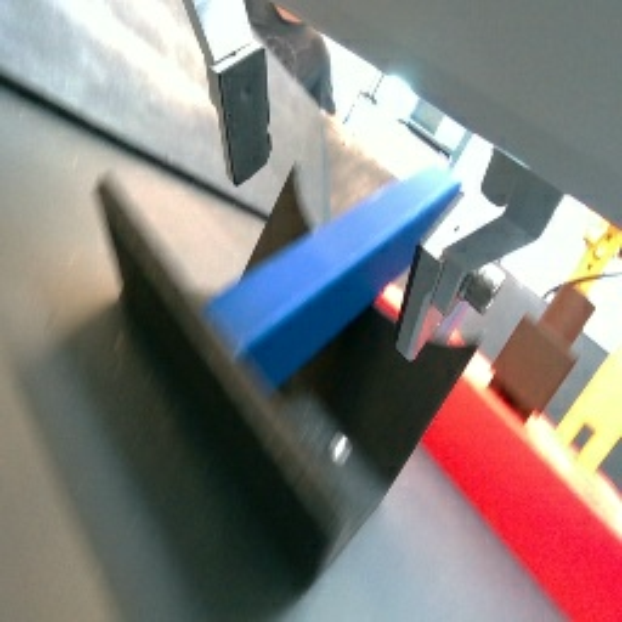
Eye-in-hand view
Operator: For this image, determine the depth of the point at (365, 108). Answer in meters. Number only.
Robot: 2.910
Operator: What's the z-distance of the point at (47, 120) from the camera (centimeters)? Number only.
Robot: 25.5
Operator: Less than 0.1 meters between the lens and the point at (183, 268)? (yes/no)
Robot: no
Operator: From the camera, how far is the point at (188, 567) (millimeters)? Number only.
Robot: 99
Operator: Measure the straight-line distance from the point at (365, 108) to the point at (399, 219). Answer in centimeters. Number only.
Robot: 300.1
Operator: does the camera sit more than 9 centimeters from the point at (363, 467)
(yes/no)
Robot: yes
